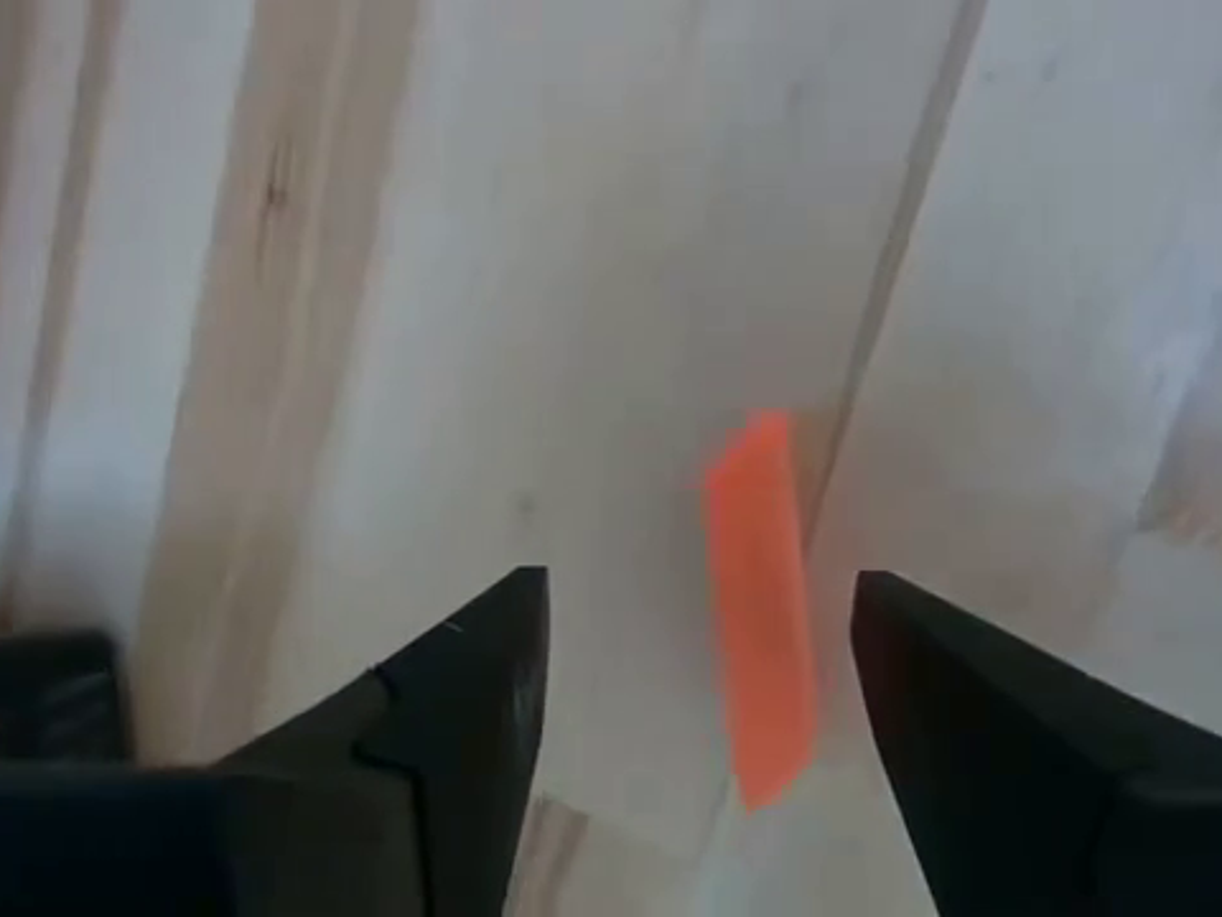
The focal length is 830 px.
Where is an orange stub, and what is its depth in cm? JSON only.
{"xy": [759, 612], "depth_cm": 13.7}
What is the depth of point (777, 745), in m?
0.137
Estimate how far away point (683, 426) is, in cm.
13.9
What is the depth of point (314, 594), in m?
0.165
